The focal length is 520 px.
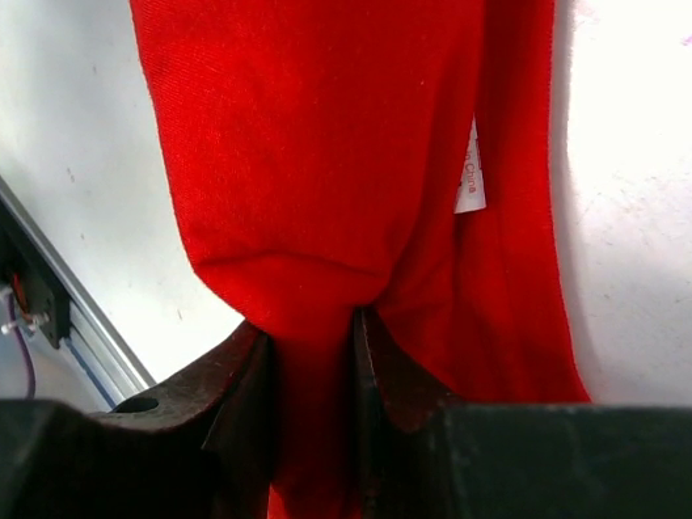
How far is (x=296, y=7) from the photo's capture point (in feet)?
0.299

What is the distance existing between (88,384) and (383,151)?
382 millimetres

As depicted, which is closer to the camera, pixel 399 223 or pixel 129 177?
pixel 399 223

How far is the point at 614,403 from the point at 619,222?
0.046m

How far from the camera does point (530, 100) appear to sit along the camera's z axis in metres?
0.113

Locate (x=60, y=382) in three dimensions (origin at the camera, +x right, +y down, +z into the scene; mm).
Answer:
(-256, 110, 457)

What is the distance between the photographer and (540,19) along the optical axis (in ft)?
0.346

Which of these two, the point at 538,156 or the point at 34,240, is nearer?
the point at 538,156

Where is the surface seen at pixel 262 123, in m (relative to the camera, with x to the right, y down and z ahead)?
(-0.016, -0.027, 0.100)

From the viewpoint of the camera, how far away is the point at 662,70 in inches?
3.82

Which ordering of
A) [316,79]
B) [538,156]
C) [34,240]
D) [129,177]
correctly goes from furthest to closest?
[34,240] > [129,177] > [538,156] > [316,79]

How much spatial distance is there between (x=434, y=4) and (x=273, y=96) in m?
0.036

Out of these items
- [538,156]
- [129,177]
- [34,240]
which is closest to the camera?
[538,156]

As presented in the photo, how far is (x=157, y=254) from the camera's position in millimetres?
258

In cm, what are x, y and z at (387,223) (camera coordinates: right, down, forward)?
(0.9, -0.8, 11.1)

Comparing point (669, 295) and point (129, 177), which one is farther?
point (129, 177)

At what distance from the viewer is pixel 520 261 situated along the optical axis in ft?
0.418

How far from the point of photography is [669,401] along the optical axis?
118 mm

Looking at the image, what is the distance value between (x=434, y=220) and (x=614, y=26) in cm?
5.4

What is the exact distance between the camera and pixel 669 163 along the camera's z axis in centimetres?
10.2

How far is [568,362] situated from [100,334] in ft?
1.037

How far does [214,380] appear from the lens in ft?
0.281
